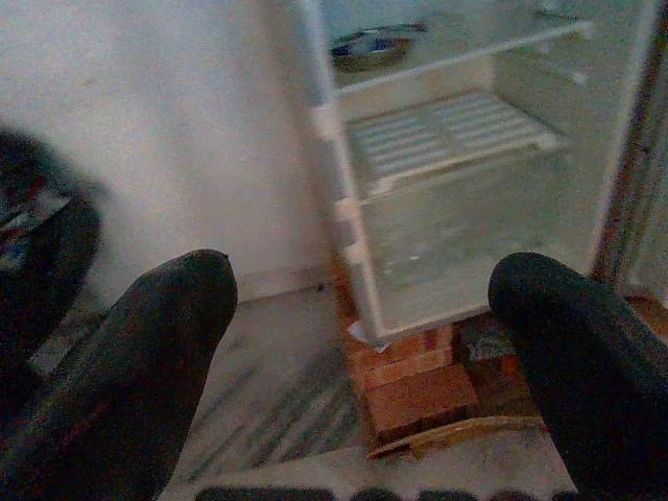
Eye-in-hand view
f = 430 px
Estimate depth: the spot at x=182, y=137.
approximately 34.7 inches
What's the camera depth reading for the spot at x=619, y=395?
approximately 2.6 inches
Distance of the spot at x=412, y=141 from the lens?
approximately 29.5 inches
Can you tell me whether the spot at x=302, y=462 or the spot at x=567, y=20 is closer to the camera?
the spot at x=567, y=20
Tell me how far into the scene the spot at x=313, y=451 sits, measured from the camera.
approximately 33.2 inches
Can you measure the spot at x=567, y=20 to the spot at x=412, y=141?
approximately 11.5 inches
